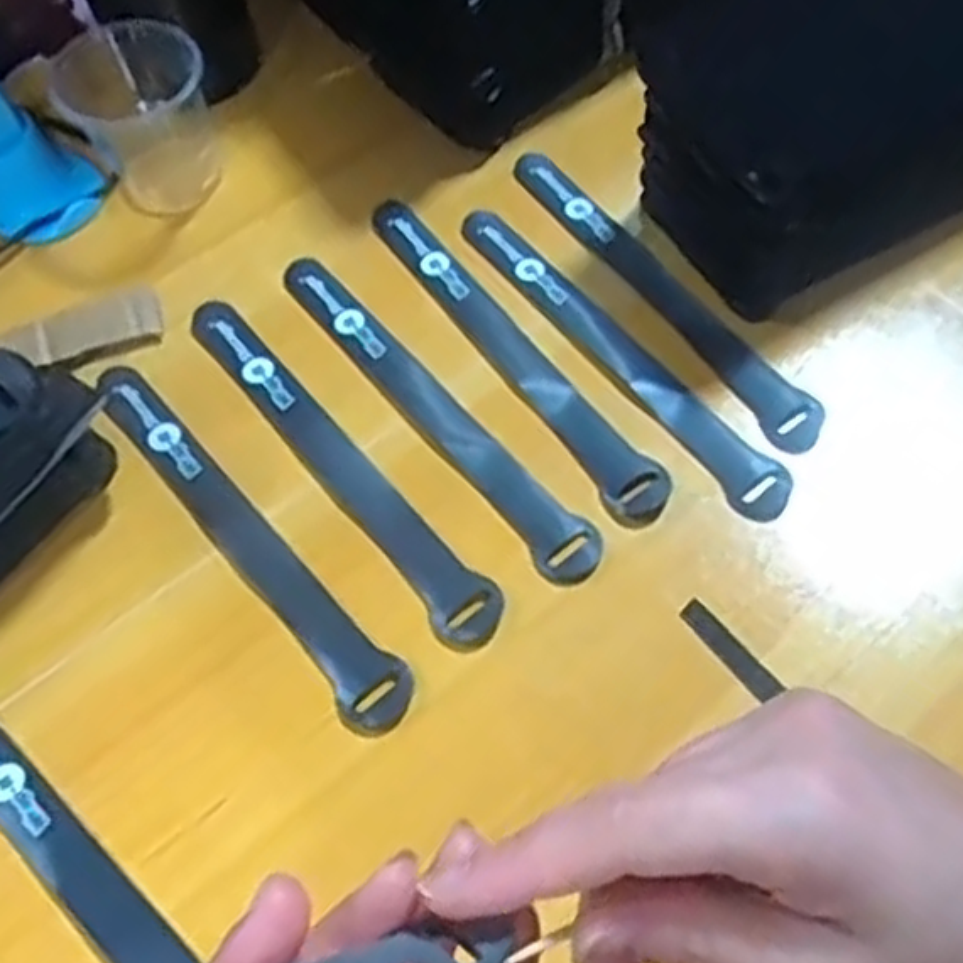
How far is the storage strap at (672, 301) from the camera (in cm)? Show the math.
Edges: (514, 169), (816, 442)
Real span ≈ 18.1 cm
Apparent span = √((816 - 514)² + (442 - 169)²) = 407 px
Focal length ≈ 1100 px
Distance from the camera = focal length × real span / apparent span = 1100 × 18.1 / 407 = 48.9 cm
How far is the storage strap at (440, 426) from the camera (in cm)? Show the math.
Edges: (287, 269), (591, 574)
Real span ≈ 18.0 cm
Apparent span = √((591 - 287)² + (574 - 269)²) = 431 px
Distance from the camera = focal length × real span / apparent span = 1100 × 18.0 / 431 = 45.9 cm
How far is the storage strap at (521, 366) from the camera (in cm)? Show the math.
Edges: (373, 217), (660, 514)
Real span ≈ 17.8 cm
Apparent span = √((660 - 373)² + (514 - 217)²) = 413 px
Distance from the camera = focal length × real span / apparent span = 1100 × 17.8 / 413 = 47.4 cm
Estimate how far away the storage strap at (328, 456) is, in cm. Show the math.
Edges: (192, 321), (492, 638)
Real span ≈ 17.8 cm
Apparent span = √((492 - 192)² + (638 - 321)²) = 436 px
Distance from the camera = focal length × real span / apparent span = 1100 × 17.8 / 436 = 44.9 cm
